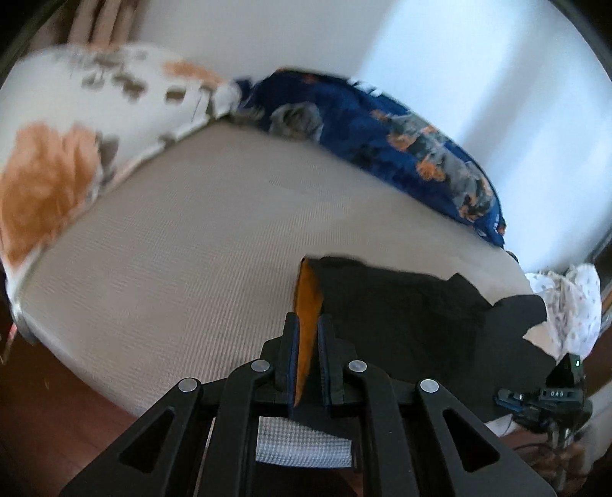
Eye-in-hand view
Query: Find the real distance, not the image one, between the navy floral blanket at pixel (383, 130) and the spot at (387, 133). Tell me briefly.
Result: Close to 0.5 inches.
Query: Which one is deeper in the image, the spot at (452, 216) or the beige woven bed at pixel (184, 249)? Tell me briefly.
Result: The spot at (452, 216) is further.
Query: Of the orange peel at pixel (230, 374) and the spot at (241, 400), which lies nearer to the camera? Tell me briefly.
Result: I can't find the orange peel in this picture.
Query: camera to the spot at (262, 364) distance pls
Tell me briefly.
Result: 3.0 inches from the camera.
